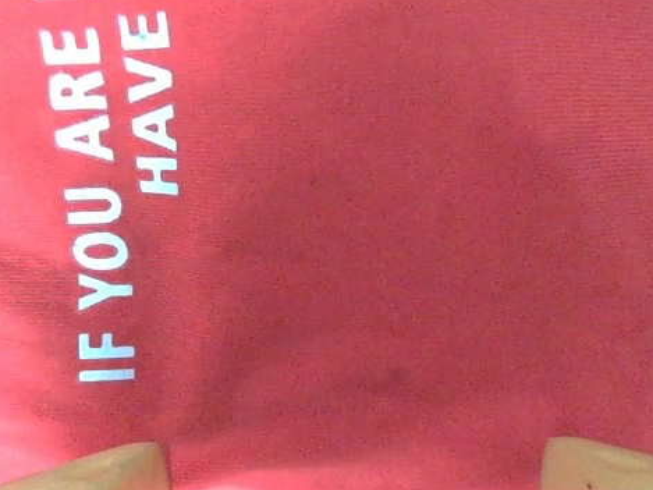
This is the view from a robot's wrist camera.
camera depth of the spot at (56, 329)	0.095 m
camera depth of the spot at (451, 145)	0.087 m
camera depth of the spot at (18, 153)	0.089 m
